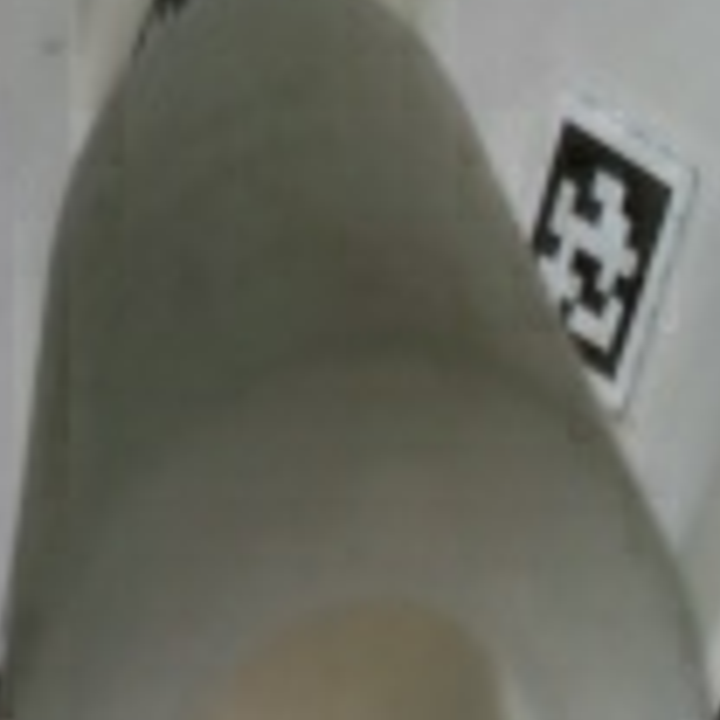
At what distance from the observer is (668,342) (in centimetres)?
18.3

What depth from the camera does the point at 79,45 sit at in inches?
5.70

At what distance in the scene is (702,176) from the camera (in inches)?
6.96

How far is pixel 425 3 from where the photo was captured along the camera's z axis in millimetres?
158

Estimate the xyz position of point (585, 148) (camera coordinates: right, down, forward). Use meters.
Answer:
(0.034, -0.018, 0.171)

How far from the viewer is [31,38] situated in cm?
14.3

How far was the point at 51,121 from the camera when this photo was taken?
0.481 feet

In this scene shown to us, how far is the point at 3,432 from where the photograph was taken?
0.511 feet

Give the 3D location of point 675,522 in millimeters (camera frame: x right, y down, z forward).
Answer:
(52, 15, 191)

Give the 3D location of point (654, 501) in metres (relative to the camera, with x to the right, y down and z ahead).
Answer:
(0.048, 0.013, 0.189)

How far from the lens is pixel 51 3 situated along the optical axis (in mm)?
143

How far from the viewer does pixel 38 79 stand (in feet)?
0.475
